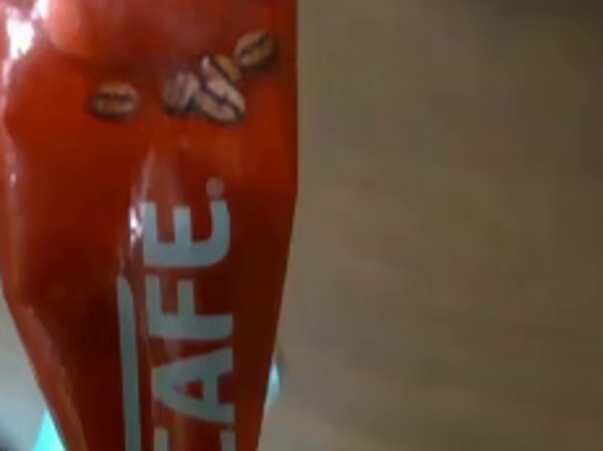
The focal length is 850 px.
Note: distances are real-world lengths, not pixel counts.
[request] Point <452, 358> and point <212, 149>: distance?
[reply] About 28.8 cm apart.
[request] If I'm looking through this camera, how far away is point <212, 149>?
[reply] It's about 6.7 cm away.
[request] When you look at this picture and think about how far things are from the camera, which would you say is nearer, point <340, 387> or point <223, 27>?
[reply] Point <223, 27> is nearer.
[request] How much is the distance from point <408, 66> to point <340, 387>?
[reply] 12.7 cm or so.
